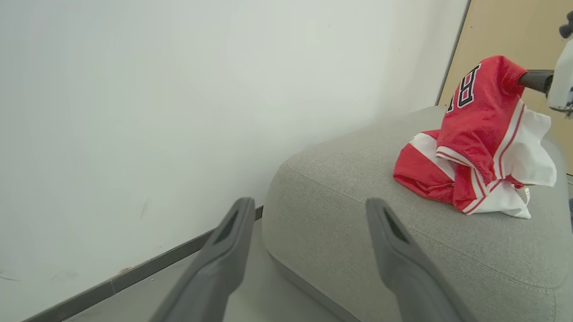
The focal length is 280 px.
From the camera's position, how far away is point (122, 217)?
2.197 feet

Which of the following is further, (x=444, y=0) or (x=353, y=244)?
(x=444, y=0)

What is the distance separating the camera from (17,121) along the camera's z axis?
0.49 metres

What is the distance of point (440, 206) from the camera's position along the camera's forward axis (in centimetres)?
44.9

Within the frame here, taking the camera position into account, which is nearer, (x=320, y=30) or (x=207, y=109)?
(x=207, y=109)

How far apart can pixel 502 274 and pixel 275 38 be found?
0.76 m

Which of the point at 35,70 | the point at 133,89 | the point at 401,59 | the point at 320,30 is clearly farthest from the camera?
the point at 401,59

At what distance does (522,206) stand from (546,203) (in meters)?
0.13

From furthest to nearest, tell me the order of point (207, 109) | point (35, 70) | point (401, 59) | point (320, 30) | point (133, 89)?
1. point (401, 59)
2. point (320, 30)
3. point (207, 109)
4. point (133, 89)
5. point (35, 70)

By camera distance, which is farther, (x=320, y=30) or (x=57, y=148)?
(x=320, y=30)

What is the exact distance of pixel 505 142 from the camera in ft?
1.27

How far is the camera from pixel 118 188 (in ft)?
2.10

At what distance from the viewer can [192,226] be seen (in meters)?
0.83

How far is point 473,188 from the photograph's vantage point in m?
0.41

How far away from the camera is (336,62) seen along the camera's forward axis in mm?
1029

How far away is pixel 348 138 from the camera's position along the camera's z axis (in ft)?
2.34

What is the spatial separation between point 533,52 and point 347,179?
1.66 m

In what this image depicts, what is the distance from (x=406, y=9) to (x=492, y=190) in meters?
1.12

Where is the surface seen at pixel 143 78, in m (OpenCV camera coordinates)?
(-0.290, -0.167, 0.612)

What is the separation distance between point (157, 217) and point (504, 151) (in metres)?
0.76

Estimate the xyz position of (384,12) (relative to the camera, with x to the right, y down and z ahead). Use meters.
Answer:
(0.395, -0.597, 1.132)

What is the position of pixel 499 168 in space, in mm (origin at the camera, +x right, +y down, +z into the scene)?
(326, 9, 395)

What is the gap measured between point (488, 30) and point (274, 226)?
5.596 ft
